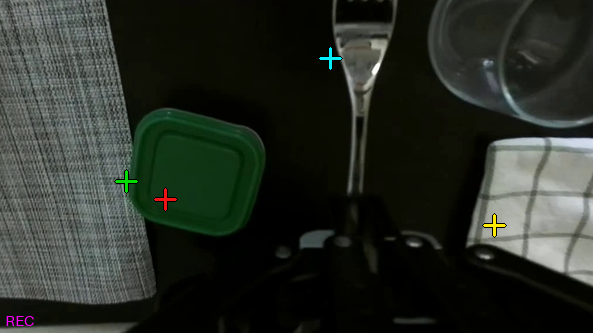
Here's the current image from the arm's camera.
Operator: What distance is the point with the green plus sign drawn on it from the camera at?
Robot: Approx. 331 millimeters
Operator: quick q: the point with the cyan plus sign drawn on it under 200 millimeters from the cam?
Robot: No
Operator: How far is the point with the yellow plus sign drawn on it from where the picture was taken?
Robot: Approx. 333 millimeters
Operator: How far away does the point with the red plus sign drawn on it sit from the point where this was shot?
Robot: Approx. 303 millimeters
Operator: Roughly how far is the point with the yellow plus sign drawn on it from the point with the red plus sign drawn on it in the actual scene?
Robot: Approx. 248 millimeters
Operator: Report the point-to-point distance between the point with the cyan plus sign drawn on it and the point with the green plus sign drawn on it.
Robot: Approx. 183 millimeters
